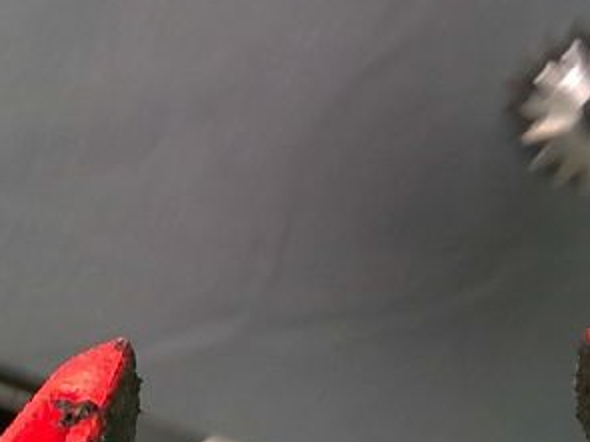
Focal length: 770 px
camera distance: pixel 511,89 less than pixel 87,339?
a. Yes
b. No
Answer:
a. Yes
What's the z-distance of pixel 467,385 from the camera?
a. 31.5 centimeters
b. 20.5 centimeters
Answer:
a. 31.5 centimeters
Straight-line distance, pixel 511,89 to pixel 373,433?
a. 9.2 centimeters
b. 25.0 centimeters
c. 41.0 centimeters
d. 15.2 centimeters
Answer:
d. 15.2 centimeters
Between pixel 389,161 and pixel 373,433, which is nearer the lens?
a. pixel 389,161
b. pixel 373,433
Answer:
a. pixel 389,161
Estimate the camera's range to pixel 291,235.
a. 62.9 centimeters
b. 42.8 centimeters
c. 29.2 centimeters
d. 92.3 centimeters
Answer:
c. 29.2 centimeters
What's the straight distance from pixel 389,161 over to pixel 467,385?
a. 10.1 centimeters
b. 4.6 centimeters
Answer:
a. 10.1 centimeters
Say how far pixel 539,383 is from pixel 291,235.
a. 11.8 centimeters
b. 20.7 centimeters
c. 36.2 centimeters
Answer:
a. 11.8 centimeters
